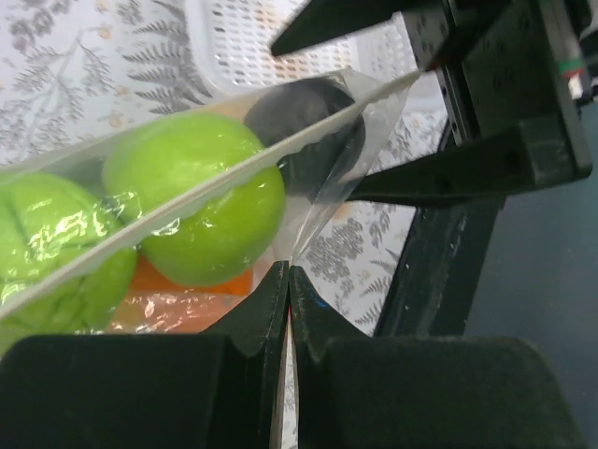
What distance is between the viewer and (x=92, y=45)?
34.2 centimetres

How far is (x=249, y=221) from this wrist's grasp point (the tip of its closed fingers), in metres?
0.03

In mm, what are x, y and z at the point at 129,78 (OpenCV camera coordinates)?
(-157, -145, 352)

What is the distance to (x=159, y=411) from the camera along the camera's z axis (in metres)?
0.03

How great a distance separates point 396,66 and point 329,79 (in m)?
0.35

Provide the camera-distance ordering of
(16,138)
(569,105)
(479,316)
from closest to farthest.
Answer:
(569,105) < (16,138) < (479,316)

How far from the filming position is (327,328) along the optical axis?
8.2 centimetres

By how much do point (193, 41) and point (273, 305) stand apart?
1.217ft

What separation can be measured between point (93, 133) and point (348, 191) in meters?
0.27

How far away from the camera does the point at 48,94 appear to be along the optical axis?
32.3 centimetres

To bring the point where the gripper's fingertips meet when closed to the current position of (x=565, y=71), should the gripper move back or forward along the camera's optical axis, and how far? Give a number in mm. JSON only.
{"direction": "back", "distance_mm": 41}

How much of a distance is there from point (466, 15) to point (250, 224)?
126 mm

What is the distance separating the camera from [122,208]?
13.4 cm

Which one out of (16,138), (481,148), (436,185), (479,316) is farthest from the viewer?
(479,316)

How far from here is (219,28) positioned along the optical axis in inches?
15.54

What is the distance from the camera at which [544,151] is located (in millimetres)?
111

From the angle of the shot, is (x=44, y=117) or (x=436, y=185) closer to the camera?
(x=436, y=185)

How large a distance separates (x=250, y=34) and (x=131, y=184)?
1.115 ft

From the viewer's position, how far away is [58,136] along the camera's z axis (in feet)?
1.05

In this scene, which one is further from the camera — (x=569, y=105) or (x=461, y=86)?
(x=461, y=86)

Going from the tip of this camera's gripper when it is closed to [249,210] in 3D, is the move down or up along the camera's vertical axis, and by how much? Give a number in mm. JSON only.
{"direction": "up", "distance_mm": 25}

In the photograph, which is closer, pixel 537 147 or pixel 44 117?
pixel 537 147

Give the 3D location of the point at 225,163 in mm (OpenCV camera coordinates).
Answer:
(-25, -25, 141)

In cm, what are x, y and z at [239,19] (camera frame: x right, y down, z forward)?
(-5.8, -23.3, 40.6)

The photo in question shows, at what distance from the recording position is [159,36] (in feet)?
1.21

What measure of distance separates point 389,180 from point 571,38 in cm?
7.8

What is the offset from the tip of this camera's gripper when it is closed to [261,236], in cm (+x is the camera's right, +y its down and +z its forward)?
(-1.2, -1.5, 0.7)
